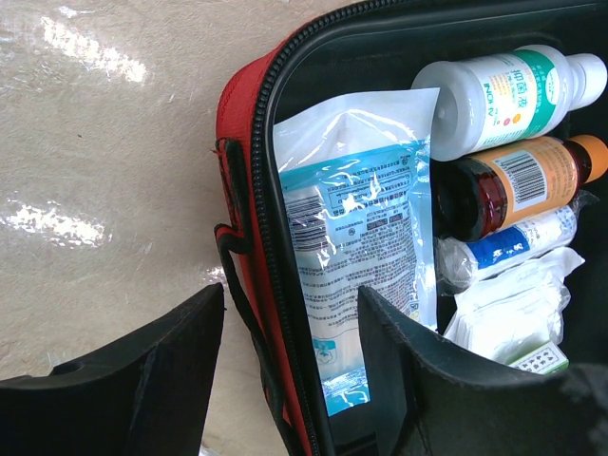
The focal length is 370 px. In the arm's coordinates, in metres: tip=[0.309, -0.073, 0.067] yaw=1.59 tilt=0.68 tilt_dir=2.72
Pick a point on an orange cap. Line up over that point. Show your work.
Orange cap: at (594, 144)
Going straight down, the gripper lands at: (289, 292)
Offset right in the picture ≈ 0.184 m
Offset up in the picture ≈ 0.058 m
Picture right, in the arm's axes = (cos(yaw), sin(yaw)) = (cos(1.59), sin(1.59)) = (-0.019, 1.000)
Picture up, in the arm's axes = (-sin(yaw), cos(yaw)) = (-1.000, -0.019)
Move = offset right · picture right + offset up · picture up = 0.184 · (-0.019, 1.000) + 0.058 · (-1.000, -0.019) = (-0.061, 0.183) m
Goal = tip + move = (0.309, -0.073) + (-0.061, 0.183) = (0.248, 0.110) m
Distance to move = √((-0.061)² + 0.183²) = 0.193 m
Lined up before moving (within 0.02 m)? 0.193 ≥ 0.02, so no
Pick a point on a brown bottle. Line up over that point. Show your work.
Brown bottle: at (492, 189)
Going straight down, the gripper lands at: (289, 292)
Offset right in the picture ≈ 0.104 m
Offset up in the picture ≈ 0.037 m
Picture right, in the arm's axes = (cos(yaw), sin(yaw)) = (cos(1.59), sin(1.59)) = (-0.019, 1.000)
Picture up, in the arm's axes = (-sin(yaw), cos(yaw)) = (-1.000, -0.019)
Move = offset right · picture right + offset up · picture up = 0.104 · (-0.019, 1.000) + 0.037 · (-1.000, -0.019) = (-0.039, 0.103) m
Goal = tip + move = (0.309, -0.073) + (-0.039, 0.103) = (0.270, 0.030) m
Distance to move = √((-0.039)² + 0.103²) = 0.110 m
Lined up before moving (within 0.02 m)? 0.110 ≥ 0.02, so no
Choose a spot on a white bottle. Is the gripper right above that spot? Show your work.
White bottle: at (501, 99)
Going straight down, the gripper lands at: (289, 292)
Offset right in the picture ≈ 0.098 m
Offset up in the picture ≈ 0.077 m
Picture right, in the arm's axes = (cos(yaw), sin(yaw)) = (cos(1.59), sin(1.59)) = (-0.019, 1.000)
Picture up, in the arm's axes = (-sin(yaw), cos(yaw)) = (-1.000, -0.019)
Move = offset right · picture right + offset up · picture up = 0.098 · (-0.019, 1.000) + 0.077 · (-1.000, -0.019) = (-0.079, 0.097) m
Goal = tip + move = (0.309, -0.073) + (-0.079, 0.097) = (0.230, 0.024) m
Distance to move = √((-0.079)² + 0.097²) = 0.125 m
Lined up (within 0.02 m)? 0.125 ≥ 0.02, so no
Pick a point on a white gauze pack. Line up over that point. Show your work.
White gauze pack: at (351, 154)
Going straight down, the gripper lands at: (289, 292)
Offset right in the picture ≈ 0.039 m
Offset up in the picture ≈ 0.052 m
Picture right, in the arm's axes = (cos(yaw), sin(yaw)) = (cos(1.59), sin(1.59)) = (-0.019, 1.000)
Picture up, in the arm's axes = (-sin(yaw), cos(yaw)) = (-1.000, -0.019)
Move = offset right · picture right + offset up · picture up = 0.039 · (-0.019, 1.000) + 0.052 · (-1.000, -0.019) = (-0.053, 0.038) m
Goal = tip + move = (0.309, -0.073) + (-0.053, 0.038) = (0.256, -0.035) m
Distance to move = √((-0.053)² + 0.038²) = 0.065 m
Lined up before moving (within 0.02 m)? 0.065 ≥ 0.02, so no
